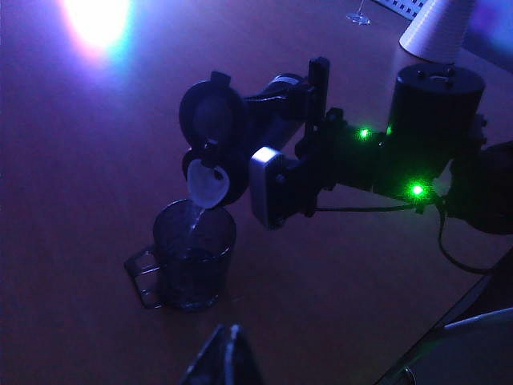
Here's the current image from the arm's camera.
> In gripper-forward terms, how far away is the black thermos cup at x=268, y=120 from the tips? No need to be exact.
27 cm
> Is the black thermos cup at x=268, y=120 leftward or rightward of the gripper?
right
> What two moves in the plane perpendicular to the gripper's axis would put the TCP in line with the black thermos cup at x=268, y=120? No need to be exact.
right 1 cm, then down 3 cm
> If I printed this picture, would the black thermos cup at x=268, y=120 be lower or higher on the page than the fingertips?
higher
